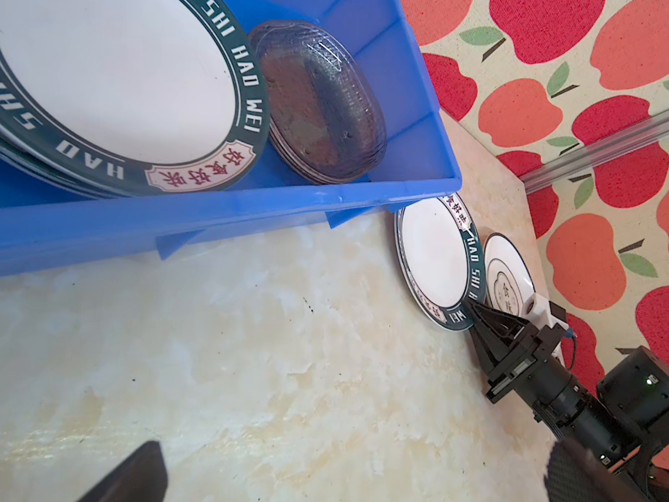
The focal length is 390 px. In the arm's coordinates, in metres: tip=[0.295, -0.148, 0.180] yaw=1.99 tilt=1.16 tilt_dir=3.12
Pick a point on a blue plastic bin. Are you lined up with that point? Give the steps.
Blue plastic bin: pixel (20, 236)
Going straight down, the gripper lands at: (117, 466)
Offset right in the picture ≈ -0.073 m
Offset up in the picture ≈ 0.055 m
Picture right, in the arm's axes = (cos(yaw), sin(yaw)) = (cos(1.99), sin(1.99)) = (-0.407, 0.913)
Picture up, in the arm's axes = (-sin(yaw), cos(yaw)) = (-0.913, -0.407)
Move = offset right × picture right + offset up × picture up = -0.073 × (-0.407, 0.913) + 0.055 × (-0.913, -0.407) = (-0.021, -0.089) m
Target = tip + move = (0.295, -0.148) + (-0.021, -0.089) = (0.274, -0.237) m
Length of the move = √((-0.021)² + (-0.089)²) = 0.091 m
Lined up (within 0.02 m)? 0.091 ≥ 0.02, so no
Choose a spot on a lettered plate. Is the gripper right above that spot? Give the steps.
Lettered plate: pixel (83, 38)
Going straight down, the gripper lands at: (117, 466)
Offset right in the picture ≈ -0.082 m
Offset up in the picture ≈ 0.205 m
Picture right, in the arm's axes = (cos(yaw), sin(yaw)) = (cos(1.99), sin(1.99)) = (-0.407, 0.913)
Picture up, in the arm's axes = (-sin(yaw), cos(yaw)) = (-0.913, -0.407)
Move = offset right × picture right + offset up × picture up = -0.082 × (-0.407, 0.913) + 0.205 × (-0.913, -0.407) = (-0.154, -0.158) m
Target = tip + move = (0.295, -0.148) + (-0.154, -0.158) = (0.141, -0.306) m
Length of the move = √((-0.154)² + (-0.158)²) = 0.221 m
Lined up (within 0.02 m)? 0.221 ≥ 0.02, so no
